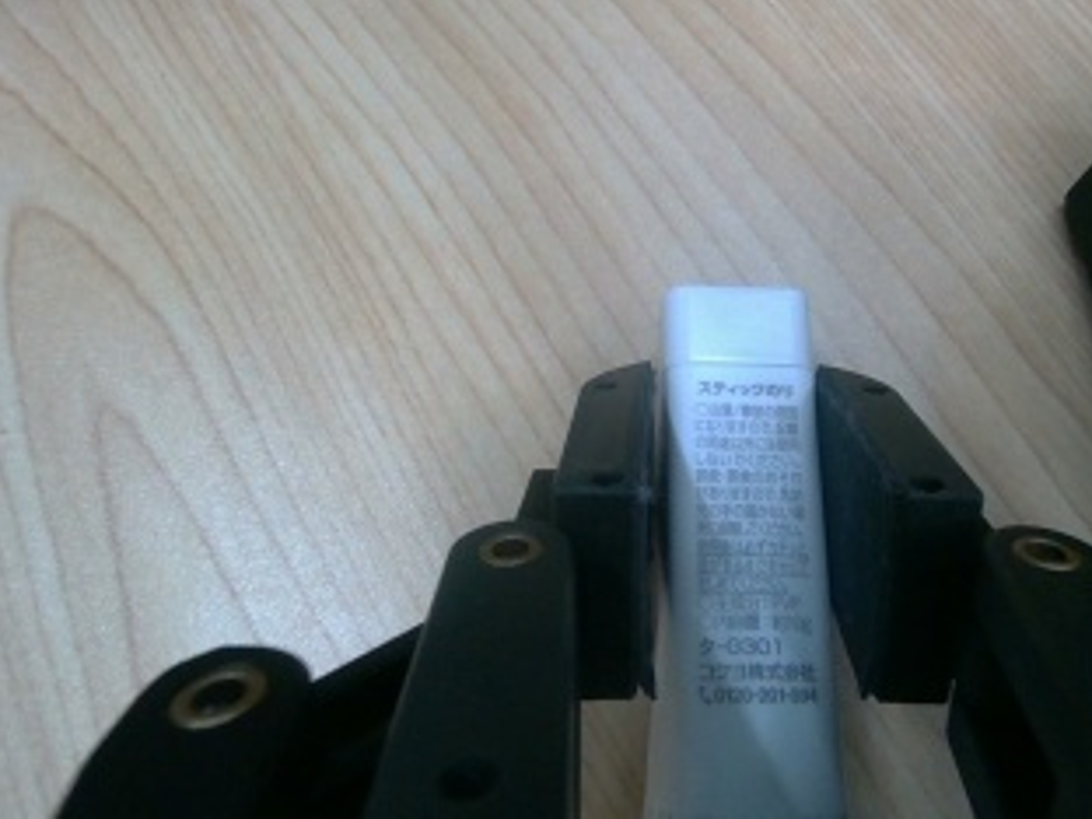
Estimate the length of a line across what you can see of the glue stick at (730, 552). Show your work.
Actual size ≈ 1.8 cm
Opposite edges: (670, 552), (824, 552)
Size in the image = 824 − 670 = 154 px
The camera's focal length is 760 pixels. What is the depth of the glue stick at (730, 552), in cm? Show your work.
Depth = focal length × actual size / size in the image = 760 × 1.8 / 154 = 8.9 cm
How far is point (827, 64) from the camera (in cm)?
14.1
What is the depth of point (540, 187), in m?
0.129
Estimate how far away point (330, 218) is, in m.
0.124
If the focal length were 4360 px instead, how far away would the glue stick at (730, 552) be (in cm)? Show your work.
Depth = focal length × actual size / size in the image = 4360 × 1.8 / 154 = 51.0 cm
